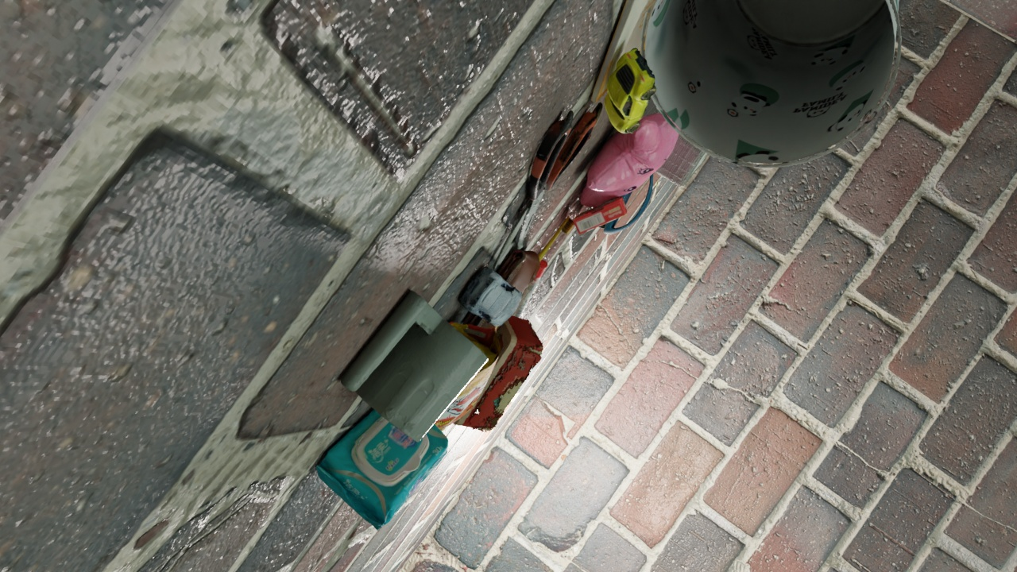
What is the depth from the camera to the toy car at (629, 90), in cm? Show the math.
Opposite edges: (644, 57), (612, 126)
Actual span across the view ~ 7.7 cm
Apparent span = sqrt((644 - 612)**2 + (126 - 57)**2) = 76 px
Focal length ~ 730 px
Distance = focal length * actual span / apparent span = 730 * 7.7 / 76 = 74.0 cm
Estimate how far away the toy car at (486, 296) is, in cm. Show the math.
Opposite edges: (469, 278), (514, 314)
Actual span across the view ~ 6.7 cm
Apparent span = sqrt((514 - 469)**2 + (314 - 278)**2) = 58 px
Distance = focal length * actual span / apparent span = 730 * 6.7 / 58 = 84.3 cm
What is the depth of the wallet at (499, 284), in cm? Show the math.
Opposite edges: (525, 250), (486, 323)
Actual span across the view ~ 10.9 cm
Apparent span = sqrt((525 - 486)**2 + (323 - 250)**2) = 83 px
Distance = focal length * actual span / apparent span = 730 * 10.9 / 83 = 95.9 cm
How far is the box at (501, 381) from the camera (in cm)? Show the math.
Opposite edges: (529, 321), (480, 430)
Actual span across the view ~ 17.3 cm
Apparent span = sqrt((529 - 480)**2 + (430 - 321)**2) = 120 px
Distance = focal length * actual span / apparent span = 730 * 17.3 / 120 = 105.2 cm
